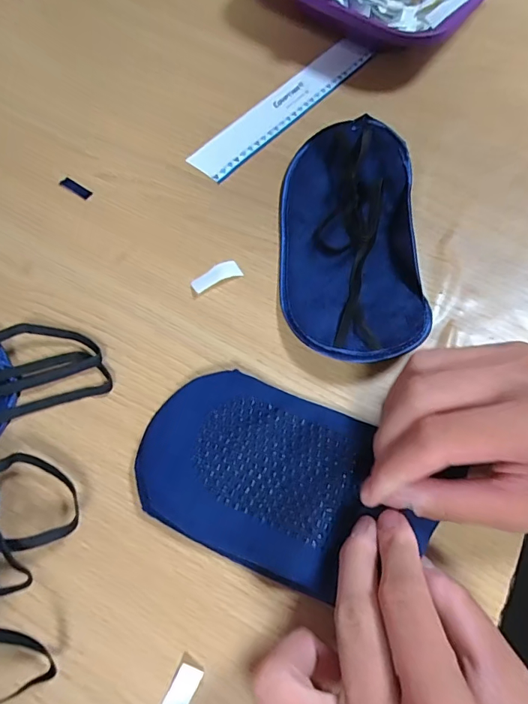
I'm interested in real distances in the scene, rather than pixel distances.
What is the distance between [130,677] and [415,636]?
0.424 ft

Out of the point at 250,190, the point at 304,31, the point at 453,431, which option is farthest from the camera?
the point at 304,31

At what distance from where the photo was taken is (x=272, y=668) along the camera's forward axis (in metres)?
0.156

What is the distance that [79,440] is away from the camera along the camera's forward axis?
0.240 m

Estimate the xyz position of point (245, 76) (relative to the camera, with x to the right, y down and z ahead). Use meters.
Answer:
(-0.015, -0.227, 0.364)

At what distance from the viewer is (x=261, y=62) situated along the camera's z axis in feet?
1.221

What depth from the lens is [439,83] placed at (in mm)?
363

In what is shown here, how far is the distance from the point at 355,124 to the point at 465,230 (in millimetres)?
107

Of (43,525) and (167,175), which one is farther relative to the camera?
(167,175)

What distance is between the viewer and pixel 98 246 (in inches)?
11.49

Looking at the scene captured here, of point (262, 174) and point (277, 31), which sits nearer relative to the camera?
point (262, 174)

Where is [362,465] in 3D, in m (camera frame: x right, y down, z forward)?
(0.050, 0.058, 0.224)

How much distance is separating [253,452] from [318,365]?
0.065 metres

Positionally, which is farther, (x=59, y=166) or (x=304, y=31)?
(x=304, y=31)

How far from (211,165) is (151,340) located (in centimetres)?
14.3

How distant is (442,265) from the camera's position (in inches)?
11.59

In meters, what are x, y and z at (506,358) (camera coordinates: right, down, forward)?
(0.105, 0.003, 0.192)

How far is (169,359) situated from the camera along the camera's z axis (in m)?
0.261

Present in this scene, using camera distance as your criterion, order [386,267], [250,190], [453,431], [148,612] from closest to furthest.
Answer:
[453,431] < [148,612] < [386,267] < [250,190]

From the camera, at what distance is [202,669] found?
198 millimetres

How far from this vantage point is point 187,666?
0.198 metres

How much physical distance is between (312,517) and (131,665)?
0.104 metres

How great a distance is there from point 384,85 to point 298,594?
15.08 inches
